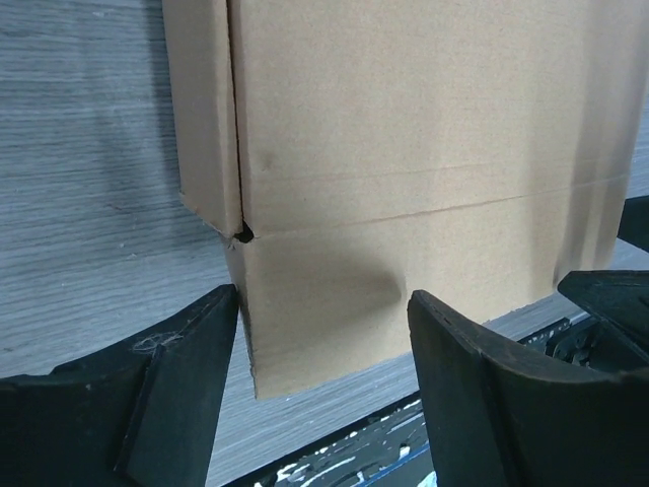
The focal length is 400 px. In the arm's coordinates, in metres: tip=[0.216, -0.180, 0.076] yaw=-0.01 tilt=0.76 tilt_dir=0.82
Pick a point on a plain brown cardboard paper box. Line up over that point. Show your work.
Plain brown cardboard paper box: pixel (438, 146)
Going straight down, the gripper lands at: (319, 290)
Offset right in the image ≈ 0.045 m
Offset up in the image ≈ 0.052 m
Image right, in the arm's axes = (cos(yaw), sin(yaw)) = (cos(-0.01), sin(-0.01)) = (1.000, -0.010)
Image up, in the arm's axes = (-sin(yaw), cos(yaw)) = (0.010, 1.000)
Move = offset right * image right + offset up * image up = 0.045 * (1.000, -0.010) + 0.052 * (0.010, 1.000) = (0.046, 0.052) m
New position = tip + move = (0.216, -0.180) + (0.046, 0.052) = (0.262, -0.128) m
Distance to move = sqrt(0.046^2 + 0.052^2) = 0.069 m
Lined up before the move (within 0.02 m)? 0.069 >= 0.02, so no
